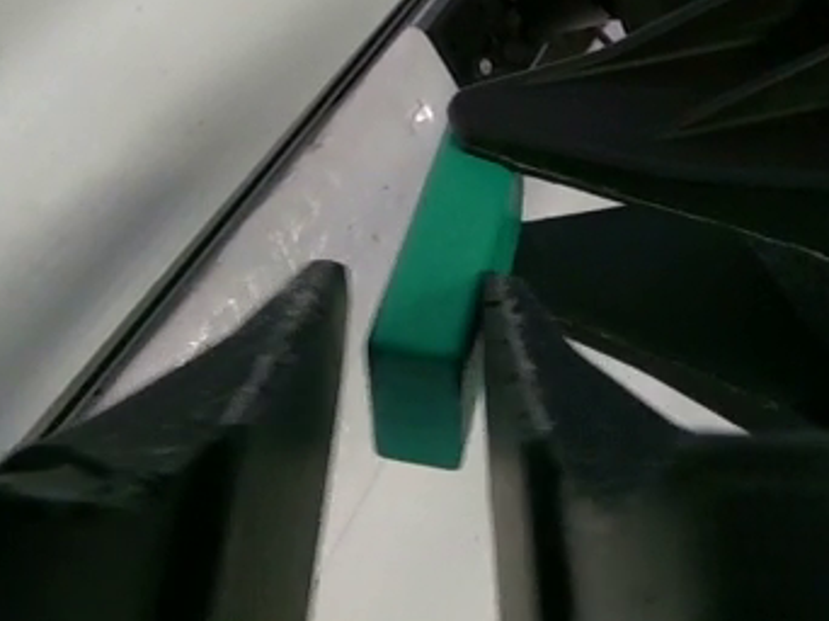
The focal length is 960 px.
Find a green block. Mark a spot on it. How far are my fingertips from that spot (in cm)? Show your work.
Where the fingertips would meet: pixel (406, 287), depth ≈ 14.9 cm
Green block: pixel (464, 226), depth ≈ 15.6 cm
Forward = object depth - fingertip depth = 15.6 - 14.9 = 0.7 cm
Right of the fingertips ≈ 0.9 cm
Down from the fingertips ≈ -0.9 cm
Straight-line distance = √(forward² + right² + down²) = √(0.7² + 0.9² + (-0.9)²) = 1.5 cm
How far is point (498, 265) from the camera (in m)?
0.158
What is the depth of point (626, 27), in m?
0.547
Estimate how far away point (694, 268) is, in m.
0.189
